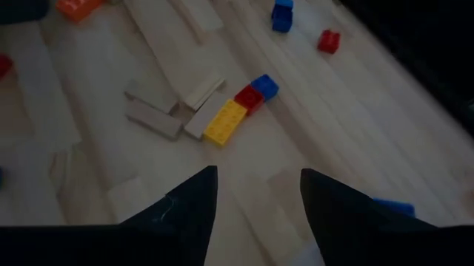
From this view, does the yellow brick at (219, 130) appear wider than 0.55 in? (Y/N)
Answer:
Y
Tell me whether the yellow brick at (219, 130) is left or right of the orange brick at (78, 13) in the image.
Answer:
right
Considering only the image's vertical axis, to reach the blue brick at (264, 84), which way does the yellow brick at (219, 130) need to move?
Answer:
up
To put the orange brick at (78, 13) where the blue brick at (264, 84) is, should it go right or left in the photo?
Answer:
right
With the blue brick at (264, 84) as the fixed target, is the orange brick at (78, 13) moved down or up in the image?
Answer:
down
